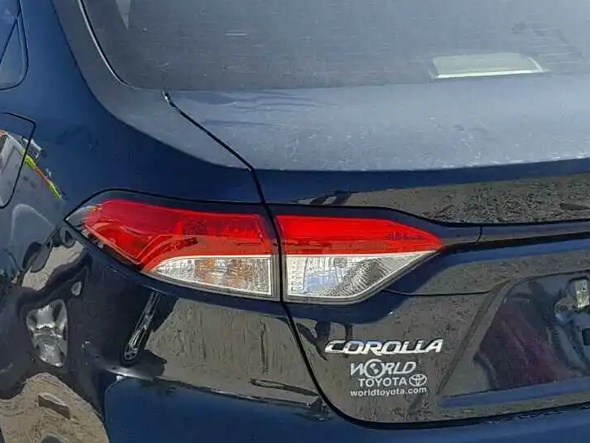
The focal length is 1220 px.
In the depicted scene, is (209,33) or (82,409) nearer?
(82,409)

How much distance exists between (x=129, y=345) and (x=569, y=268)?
29.7 inches

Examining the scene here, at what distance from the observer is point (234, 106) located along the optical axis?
2.25m

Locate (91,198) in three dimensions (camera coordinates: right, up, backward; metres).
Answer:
(-0.35, 0.04, -2.11)

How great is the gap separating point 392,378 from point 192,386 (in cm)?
33

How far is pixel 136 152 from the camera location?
2.09 metres

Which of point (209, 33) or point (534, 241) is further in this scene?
point (209, 33)

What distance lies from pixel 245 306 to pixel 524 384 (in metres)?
0.50

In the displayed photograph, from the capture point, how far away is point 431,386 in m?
2.02

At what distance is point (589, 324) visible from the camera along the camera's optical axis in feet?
6.94

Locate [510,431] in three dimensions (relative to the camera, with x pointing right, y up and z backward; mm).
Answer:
(363, -353, -2055)

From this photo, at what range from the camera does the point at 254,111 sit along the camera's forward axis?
223 centimetres

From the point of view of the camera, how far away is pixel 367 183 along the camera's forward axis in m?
1.97

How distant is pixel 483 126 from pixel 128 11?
0.84 meters

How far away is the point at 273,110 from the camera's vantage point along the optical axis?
223 centimetres

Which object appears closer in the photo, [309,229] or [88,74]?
[309,229]

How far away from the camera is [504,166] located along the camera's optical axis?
205cm

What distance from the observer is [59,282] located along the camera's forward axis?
214 cm

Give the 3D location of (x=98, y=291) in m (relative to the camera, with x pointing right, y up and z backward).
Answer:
(-0.33, -0.12, -2.05)

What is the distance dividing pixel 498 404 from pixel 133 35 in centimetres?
105

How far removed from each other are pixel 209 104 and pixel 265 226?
40 centimetres
